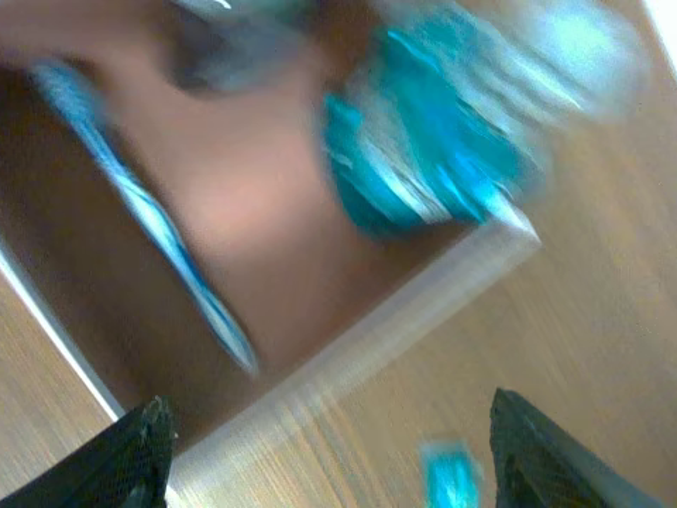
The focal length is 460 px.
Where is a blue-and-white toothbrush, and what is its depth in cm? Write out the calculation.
Pixel: (71, 93)
Opposite edges: (48, 63), (253, 350)
Apparent size = √((253 − 48)² + (350 − 63)²) = 353 px
True size ≈ 19.4 cm
Distance = focal length × true size / apparent size = 460 × 19.4 / 353 = 25.3 cm
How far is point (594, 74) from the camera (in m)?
0.362
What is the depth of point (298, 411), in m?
0.279
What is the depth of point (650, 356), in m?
0.363
